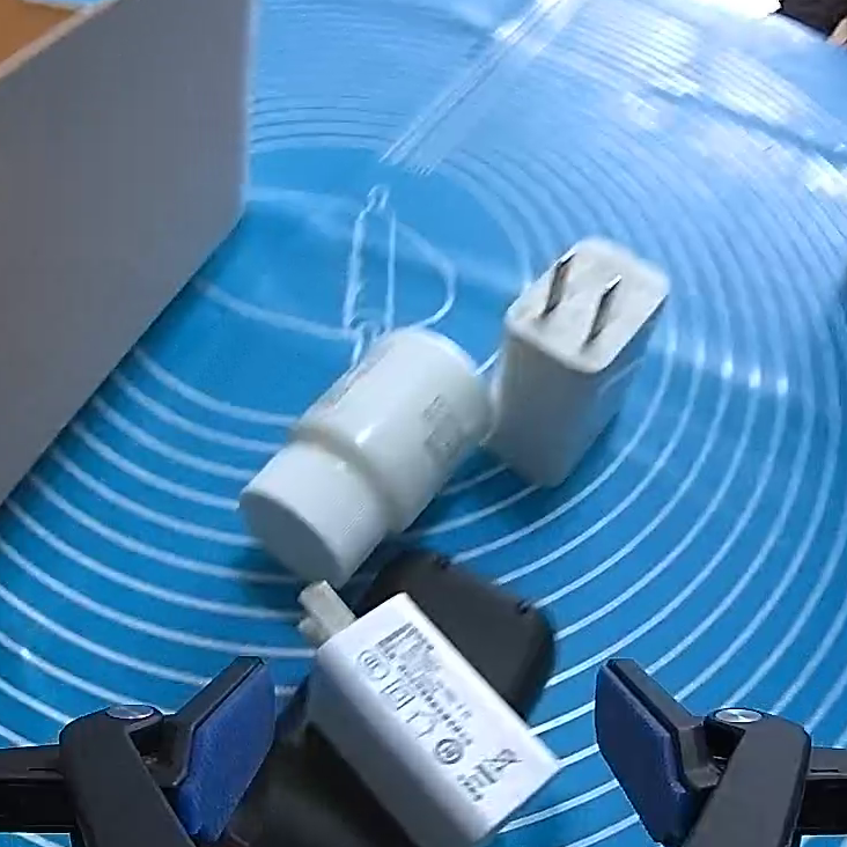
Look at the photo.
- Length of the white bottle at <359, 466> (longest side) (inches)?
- approximately 2.7 inches
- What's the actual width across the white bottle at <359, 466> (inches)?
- approximately 1.4 inches
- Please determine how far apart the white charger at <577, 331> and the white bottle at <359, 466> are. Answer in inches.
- approximately 2.4 inches
